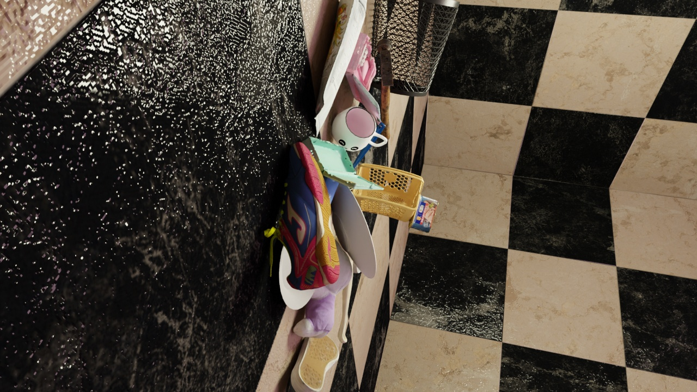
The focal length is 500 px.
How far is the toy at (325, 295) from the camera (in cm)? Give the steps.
Edge pixels: (347, 253), (303, 337)
Actual size ≈ 20.2 cm
Size in pixels = √((347 - 303)² + (337 - 253)²) = 95 px
Depth = focal length · actual size / size in pixels = 500 · 20.2 / 95 = 106.3 cm
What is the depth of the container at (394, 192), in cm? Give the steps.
Edge pixels: (356, 169), (422, 190)
Actual size ≈ 19.3 cm
Size in pixels = √((422 - 356)² + (190 - 169)²) = 69 px
Depth = focal length · actual size / size in pixels = 500 · 19.3 / 69 = 139.9 cm
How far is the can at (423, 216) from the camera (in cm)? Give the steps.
Edge pixels: (429, 197), (419, 230)
Actual size ≈ 9.7 cm
Size in pixels = √((429 - 419)² + (230 - 197)²) = 34 px
Depth = focal length · actual size / size in pixels = 500 · 9.7 / 34 = 142.6 cm
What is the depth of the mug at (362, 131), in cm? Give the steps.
Edge pixels: (332, 138), (387, 138)
Actual size ≈ 11.7 cm
Size in pixels = 387 - 332 = 55 px
Depth = focal length · actual size / size in pixels = 500 · 11.7 / 55 = 106.4 cm
